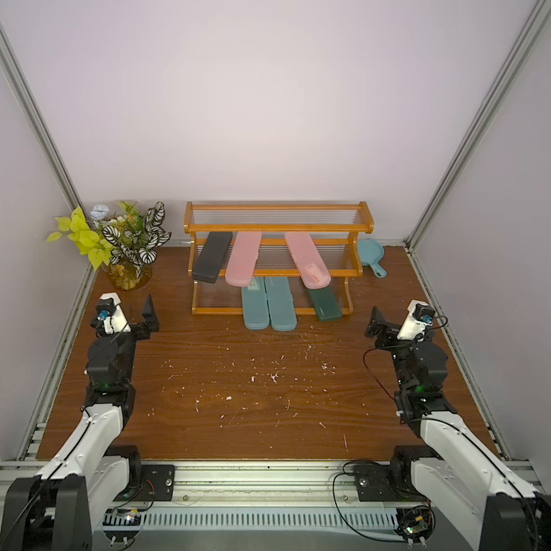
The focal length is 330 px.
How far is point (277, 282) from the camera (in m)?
1.067
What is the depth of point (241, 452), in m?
0.798
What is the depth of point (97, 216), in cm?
93.0
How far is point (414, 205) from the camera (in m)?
1.118
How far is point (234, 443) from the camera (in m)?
0.807
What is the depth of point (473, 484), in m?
0.481
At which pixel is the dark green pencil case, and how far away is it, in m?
(328, 307), 1.006 m
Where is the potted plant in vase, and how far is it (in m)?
(122, 244), 0.879 m
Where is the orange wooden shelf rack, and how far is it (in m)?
(305, 256), 0.960 m
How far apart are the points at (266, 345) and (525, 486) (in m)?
0.609
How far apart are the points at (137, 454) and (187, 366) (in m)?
0.279
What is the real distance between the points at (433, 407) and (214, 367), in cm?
53.0
